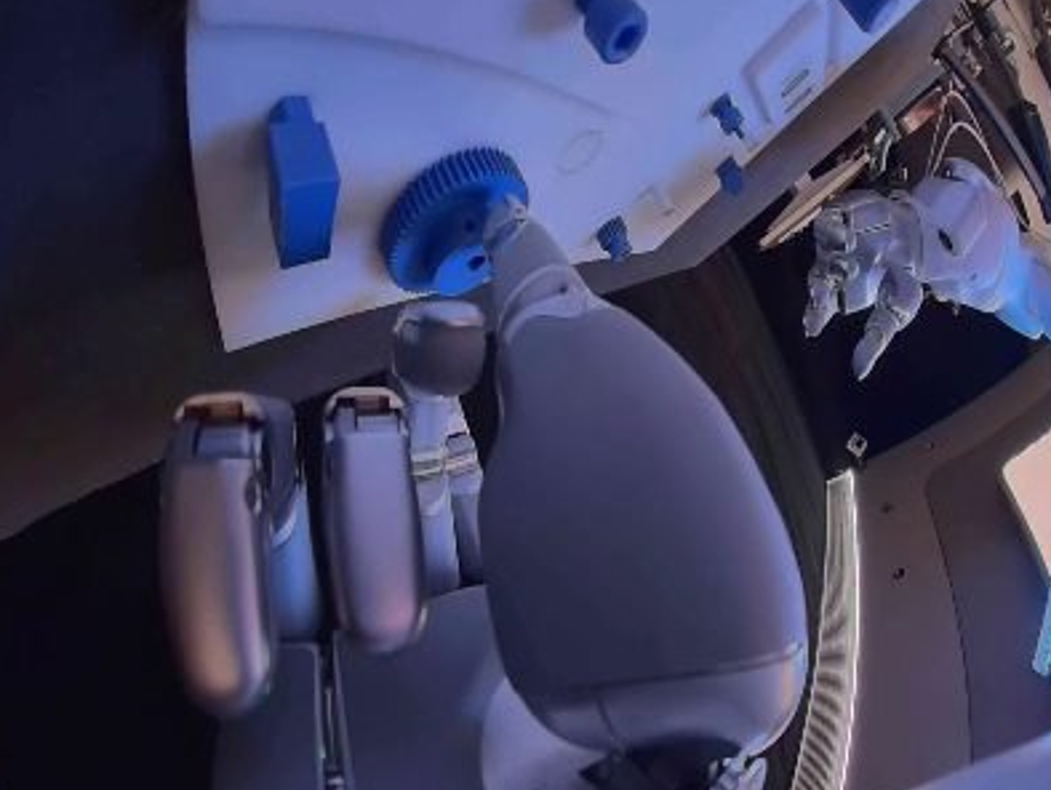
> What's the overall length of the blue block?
around 31 mm
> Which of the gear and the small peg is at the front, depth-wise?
the small peg
